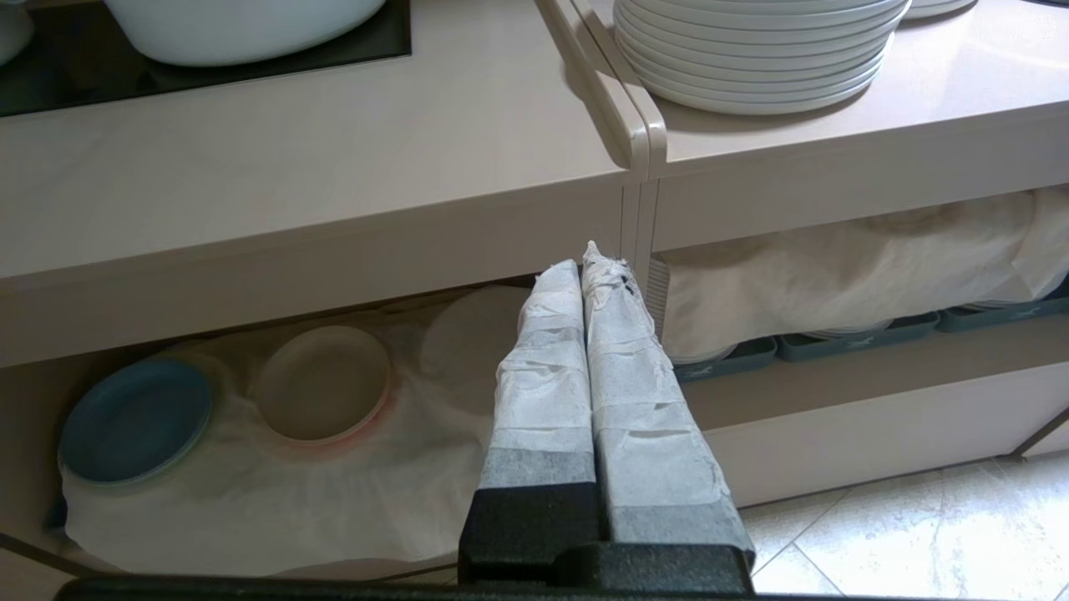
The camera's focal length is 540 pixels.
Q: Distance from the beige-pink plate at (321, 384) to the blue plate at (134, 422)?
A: 274 millimetres.
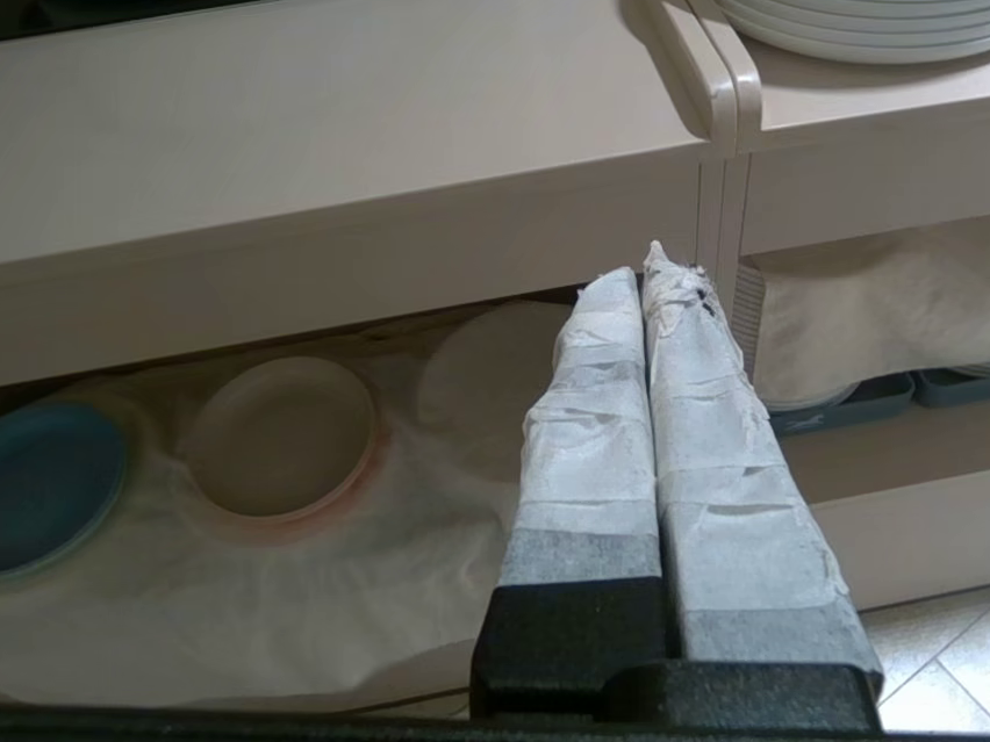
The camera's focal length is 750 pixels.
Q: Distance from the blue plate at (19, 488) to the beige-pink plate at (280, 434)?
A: 275 millimetres.
